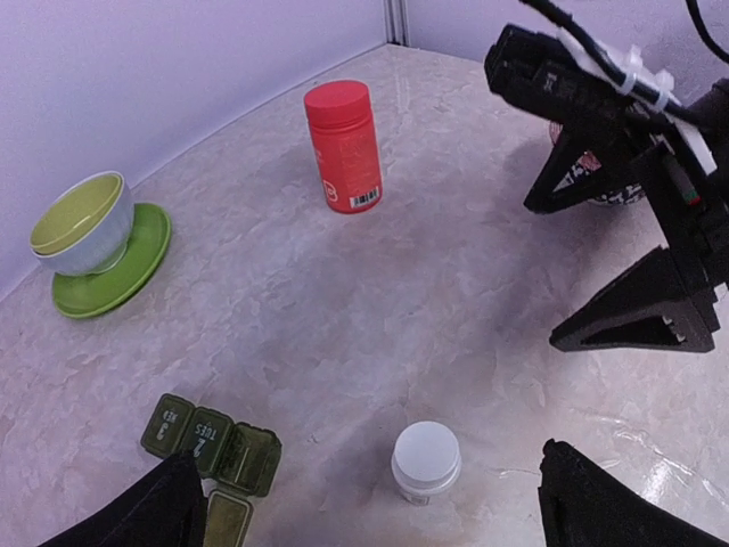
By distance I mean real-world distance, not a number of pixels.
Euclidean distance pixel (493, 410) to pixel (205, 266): 262 millimeters
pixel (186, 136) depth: 507 millimeters
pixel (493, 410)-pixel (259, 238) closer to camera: Pixel (493, 410)
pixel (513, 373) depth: 239 millimeters
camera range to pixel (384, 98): 502 millimeters
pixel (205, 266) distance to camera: 337 millimeters
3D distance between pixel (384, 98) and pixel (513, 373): 402 millimeters
